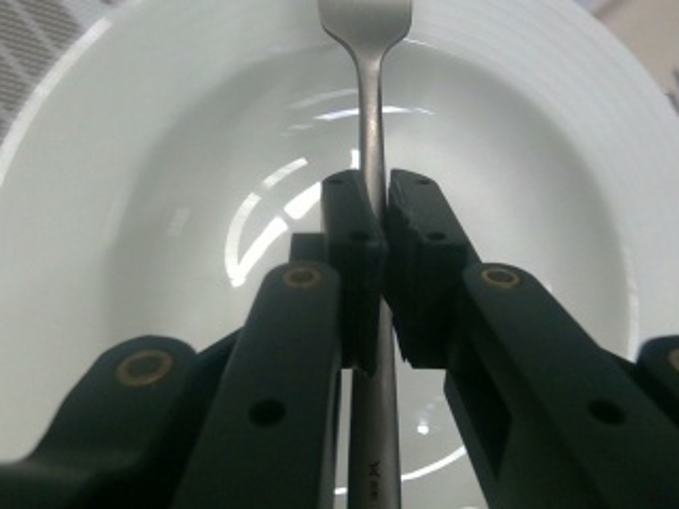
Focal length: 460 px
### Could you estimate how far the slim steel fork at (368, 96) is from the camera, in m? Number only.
0.123

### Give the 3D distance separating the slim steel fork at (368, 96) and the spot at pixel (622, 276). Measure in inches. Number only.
3.9

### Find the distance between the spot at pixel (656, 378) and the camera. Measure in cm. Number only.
6.0

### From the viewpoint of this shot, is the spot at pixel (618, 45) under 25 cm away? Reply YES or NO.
YES

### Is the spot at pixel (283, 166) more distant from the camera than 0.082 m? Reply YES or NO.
YES

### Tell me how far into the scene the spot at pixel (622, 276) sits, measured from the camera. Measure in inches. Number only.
5.8

